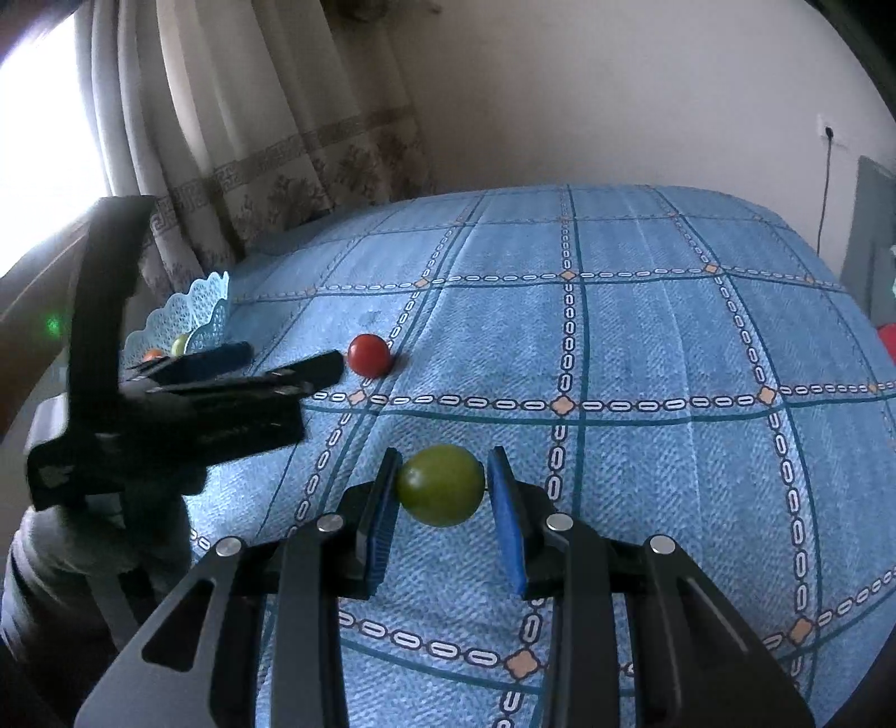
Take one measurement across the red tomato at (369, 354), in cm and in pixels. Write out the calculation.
Physical size ≈ 2.8 cm
Opposite edges: (369, 334), (369, 377)
Size in the image = 377 − 334 = 43 px
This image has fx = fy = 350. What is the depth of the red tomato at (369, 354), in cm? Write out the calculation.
Distance from the camera = focal length × physical size ÷ size in the image = 350 × 2.8 ÷ 43 = 22.8 cm
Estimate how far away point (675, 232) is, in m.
0.264
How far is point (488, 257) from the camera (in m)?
0.302
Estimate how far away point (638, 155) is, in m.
0.784
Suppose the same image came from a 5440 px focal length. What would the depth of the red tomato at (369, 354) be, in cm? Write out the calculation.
Distance from the camera = focal length × physical size ÷ size in the image = 5440 × 2.8 ÷ 43 = 354.2 cm
